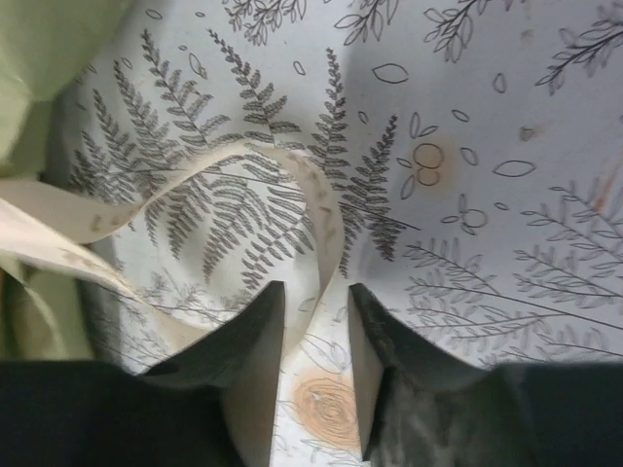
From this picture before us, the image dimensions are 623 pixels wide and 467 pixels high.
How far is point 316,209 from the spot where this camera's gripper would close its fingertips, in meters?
0.029

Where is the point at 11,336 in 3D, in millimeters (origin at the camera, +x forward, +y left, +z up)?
(183, 130, -45)

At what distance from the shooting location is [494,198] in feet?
0.412

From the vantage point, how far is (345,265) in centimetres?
15.7

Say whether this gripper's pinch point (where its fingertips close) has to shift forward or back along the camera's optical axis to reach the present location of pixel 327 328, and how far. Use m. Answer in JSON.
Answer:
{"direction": "forward", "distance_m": 0.023}

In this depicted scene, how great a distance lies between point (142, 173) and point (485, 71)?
0.137 m

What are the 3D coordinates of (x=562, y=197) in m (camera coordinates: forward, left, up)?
(0.118, -0.071, 0.010)

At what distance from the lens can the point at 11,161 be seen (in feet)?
0.444

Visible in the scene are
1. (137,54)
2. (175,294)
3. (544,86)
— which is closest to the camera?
(544,86)

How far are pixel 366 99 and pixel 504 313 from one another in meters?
0.083

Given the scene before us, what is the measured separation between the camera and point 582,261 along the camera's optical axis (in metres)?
0.122

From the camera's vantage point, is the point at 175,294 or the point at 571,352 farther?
the point at 175,294

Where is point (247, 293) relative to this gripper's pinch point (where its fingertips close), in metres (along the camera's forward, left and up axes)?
(0.033, 0.029, -0.006)

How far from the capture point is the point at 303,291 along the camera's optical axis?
17.0 centimetres

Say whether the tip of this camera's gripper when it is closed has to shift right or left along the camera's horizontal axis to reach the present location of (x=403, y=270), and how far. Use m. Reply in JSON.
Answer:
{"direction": "right", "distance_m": 0.031}

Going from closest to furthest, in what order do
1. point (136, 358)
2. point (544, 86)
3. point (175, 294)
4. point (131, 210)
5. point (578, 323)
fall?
1. point (544, 86)
2. point (578, 323)
3. point (131, 210)
4. point (175, 294)
5. point (136, 358)

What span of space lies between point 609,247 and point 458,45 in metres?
0.071

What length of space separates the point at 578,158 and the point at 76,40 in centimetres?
14.4

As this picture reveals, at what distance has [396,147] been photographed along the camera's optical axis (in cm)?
13.2

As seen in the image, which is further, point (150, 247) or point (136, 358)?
point (136, 358)

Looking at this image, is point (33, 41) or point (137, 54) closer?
point (33, 41)

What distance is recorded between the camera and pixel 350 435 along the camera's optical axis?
7.54 inches

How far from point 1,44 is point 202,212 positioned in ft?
0.278

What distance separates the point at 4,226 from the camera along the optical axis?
0.433ft

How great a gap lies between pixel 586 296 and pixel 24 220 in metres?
0.175

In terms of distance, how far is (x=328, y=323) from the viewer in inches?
6.72

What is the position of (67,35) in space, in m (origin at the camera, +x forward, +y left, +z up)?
(0.118, 0.068, 0.055)
